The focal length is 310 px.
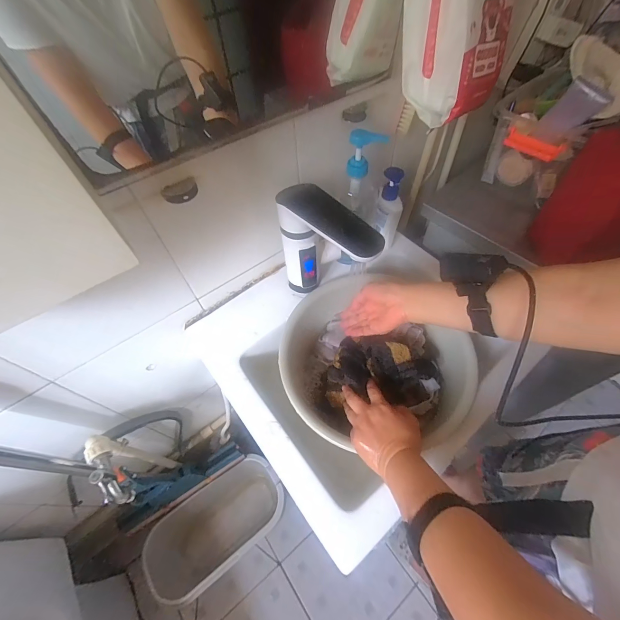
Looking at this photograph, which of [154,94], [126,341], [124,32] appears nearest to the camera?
[126,341]

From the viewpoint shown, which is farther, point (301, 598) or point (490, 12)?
point (301, 598)

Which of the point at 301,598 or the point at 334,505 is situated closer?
the point at 334,505

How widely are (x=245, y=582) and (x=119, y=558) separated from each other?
40.4cm

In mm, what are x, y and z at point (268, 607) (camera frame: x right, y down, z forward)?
(-123, 901, 957)

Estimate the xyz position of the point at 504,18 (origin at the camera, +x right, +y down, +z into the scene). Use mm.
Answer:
(279, -419, 422)

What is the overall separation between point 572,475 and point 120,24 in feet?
3.527

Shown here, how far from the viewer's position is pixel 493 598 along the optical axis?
0.202m

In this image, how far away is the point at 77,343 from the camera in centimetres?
49.1

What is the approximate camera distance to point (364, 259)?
0.393m

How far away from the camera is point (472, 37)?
0.390 m

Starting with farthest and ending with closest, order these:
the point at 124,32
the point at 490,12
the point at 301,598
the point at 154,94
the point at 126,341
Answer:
the point at 301,598
the point at 154,94
the point at 124,32
the point at 126,341
the point at 490,12

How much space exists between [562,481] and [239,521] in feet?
3.582

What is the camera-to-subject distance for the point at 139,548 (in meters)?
1.046

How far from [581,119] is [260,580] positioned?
1.401 metres

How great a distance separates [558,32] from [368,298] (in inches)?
29.10

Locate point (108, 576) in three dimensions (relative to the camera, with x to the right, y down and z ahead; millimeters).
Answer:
(-608, 803, 971)

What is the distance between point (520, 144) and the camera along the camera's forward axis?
0.541 m

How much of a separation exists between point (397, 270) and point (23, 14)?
88.2cm

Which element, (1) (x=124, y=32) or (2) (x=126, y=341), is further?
(1) (x=124, y=32)

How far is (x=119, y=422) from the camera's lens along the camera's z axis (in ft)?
2.243

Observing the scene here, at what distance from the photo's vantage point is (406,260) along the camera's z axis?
26.79 inches

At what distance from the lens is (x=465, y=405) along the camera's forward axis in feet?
1.663
